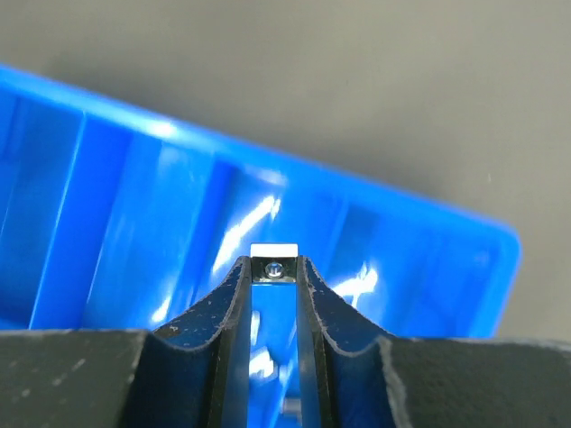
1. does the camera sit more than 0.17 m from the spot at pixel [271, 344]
yep
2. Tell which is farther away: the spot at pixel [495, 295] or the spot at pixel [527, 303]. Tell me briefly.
The spot at pixel [527, 303] is the more distant one.
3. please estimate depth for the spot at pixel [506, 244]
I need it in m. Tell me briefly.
Roughly 0.186 m.
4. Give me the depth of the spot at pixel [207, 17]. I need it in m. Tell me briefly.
Around 0.262 m.
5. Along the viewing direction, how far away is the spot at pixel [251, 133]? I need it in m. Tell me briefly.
The spot at pixel [251, 133] sits about 0.265 m away.
